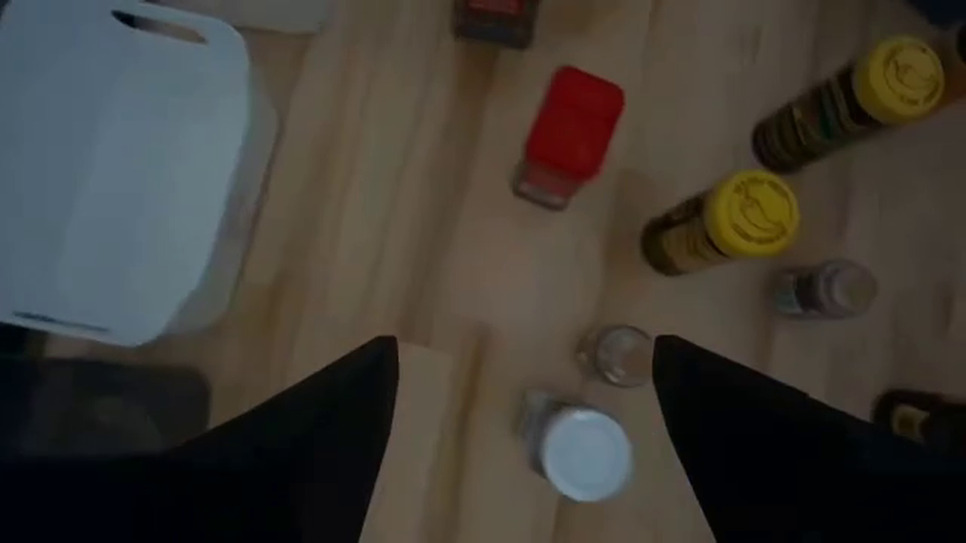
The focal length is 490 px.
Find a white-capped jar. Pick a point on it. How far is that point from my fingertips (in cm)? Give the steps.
Where the fingertips would meet: at (531, 361), depth ≈ 11.0 cm
White-capped jar: at (581, 450), depth ≈ 24.8 cm
Ahead = object depth − fingertip depth = 24.8 − 11.0 = 13.8 cm
Right of the fingertips ≈ 3.9 cm
Down from the fingertips ≈ 7.0 cm
Straight-line distance = √(ahead² + right² + down²) = √(13.8² + 3.9² + 7.0²) = 16.0 cm
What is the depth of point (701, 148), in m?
0.385
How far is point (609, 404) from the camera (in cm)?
35.9
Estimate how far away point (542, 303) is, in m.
0.363
